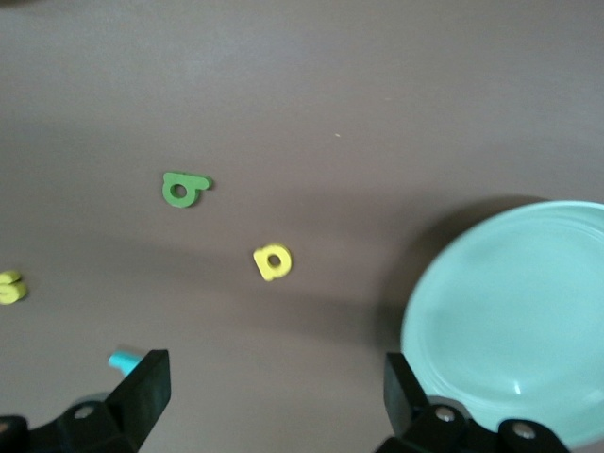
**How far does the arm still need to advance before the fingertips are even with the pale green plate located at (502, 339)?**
11.3cm

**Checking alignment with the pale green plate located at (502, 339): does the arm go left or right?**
right

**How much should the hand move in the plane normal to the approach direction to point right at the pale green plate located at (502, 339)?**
right 16.6cm; down 4.0cm

